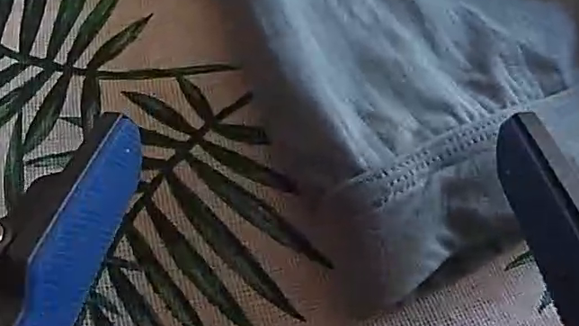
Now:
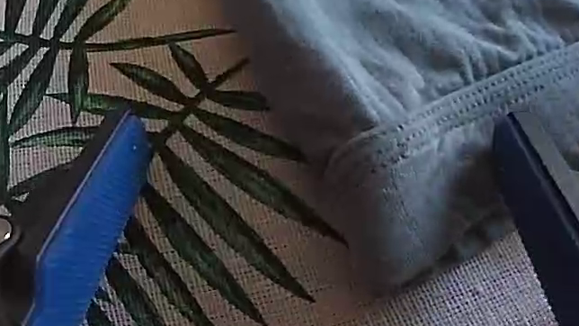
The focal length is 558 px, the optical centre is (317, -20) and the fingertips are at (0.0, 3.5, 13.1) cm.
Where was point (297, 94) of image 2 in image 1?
[294, 132]
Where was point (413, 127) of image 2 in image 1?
[399, 171]
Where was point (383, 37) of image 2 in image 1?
[378, 82]
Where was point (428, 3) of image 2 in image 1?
[421, 51]
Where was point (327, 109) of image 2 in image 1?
[322, 149]
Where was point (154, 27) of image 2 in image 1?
[163, 59]
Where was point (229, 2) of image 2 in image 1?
[235, 40]
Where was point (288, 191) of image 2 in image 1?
[283, 220]
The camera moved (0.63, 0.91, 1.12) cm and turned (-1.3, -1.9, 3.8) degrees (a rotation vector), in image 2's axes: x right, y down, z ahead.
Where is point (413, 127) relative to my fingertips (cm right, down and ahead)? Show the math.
In image 1: (399, 171)
Lens distortion: too large to triangulate
Depth by eye ≈ 11.2 cm
Right of the camera ≈ 2.0 cm
Down from the camera ≈ 3.1 cm
From the fingertips = (right, down, depth) - fingertips = (2.0, 3.1, 11.2) - (0.0, 3.5, 13.1) = (2.0, -0.4, -1.9) cm
Between the fingers? yes
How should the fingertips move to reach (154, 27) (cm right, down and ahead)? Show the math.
In image 1: (163, 59)
Lens distortion: small
With the camera's turn undone = (163, 59) rotated by (1.3, 1.9, -3.8) degrees = (188, 55)
Shift in x = 188 - 154 = 34 px
Pixels from centre = 188 - 317 = -129 px
Depth = (focal length · move right - pixels from centre · move ahead) / shift = (558 · 0.63 - (-129) · 1.12) / 34 = (351.54 - (-144.48)) / 34 = 496.02 / 34 = 14.6 cm
Right of the camera ≈ -4.4 cm
Down from the camera ≈ 1.3 cm
From the fingertips = (right, down, depth) - fingertips = (-4.4, 1.3, 14.6) - (0.0, 3.5, 13.1) = (-4.4, -2.2, 1.5) cm
Between the fingers? no
